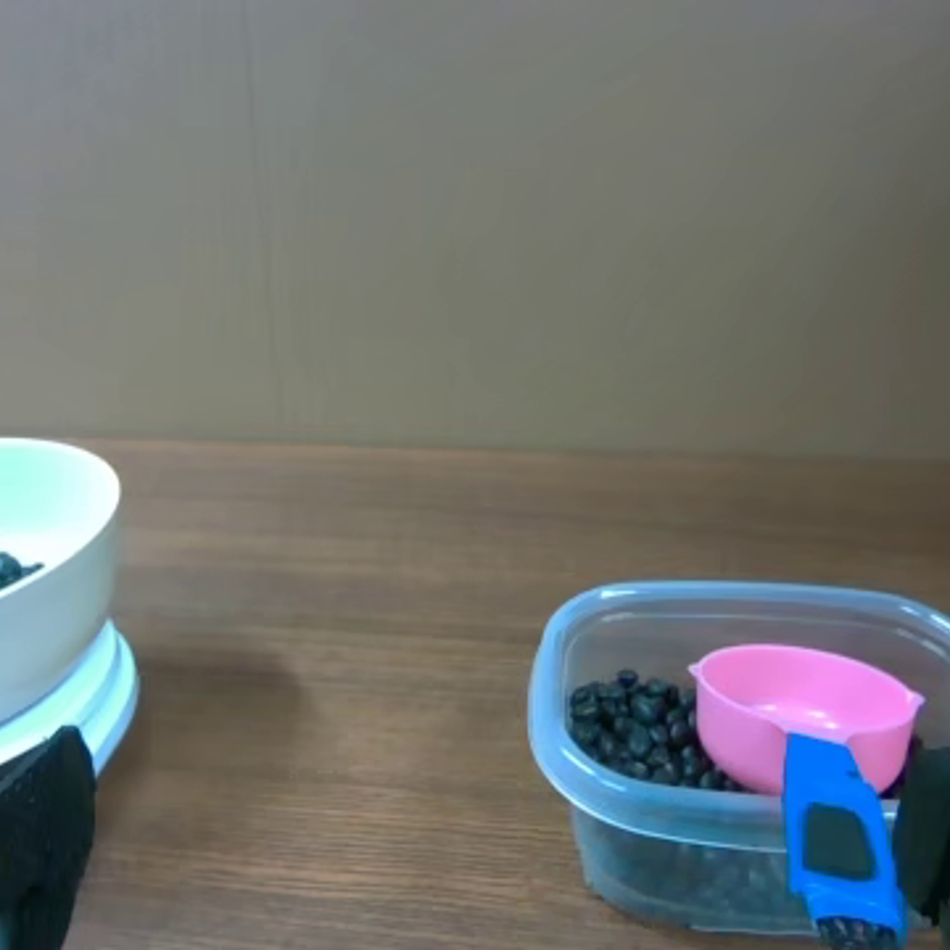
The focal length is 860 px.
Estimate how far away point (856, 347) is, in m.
0.586
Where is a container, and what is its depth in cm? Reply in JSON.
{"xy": [684, 848], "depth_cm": 25.5}
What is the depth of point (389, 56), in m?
0.532
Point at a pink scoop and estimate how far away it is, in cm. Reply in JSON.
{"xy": [777, 690], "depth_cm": 31.7}
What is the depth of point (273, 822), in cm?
32.2
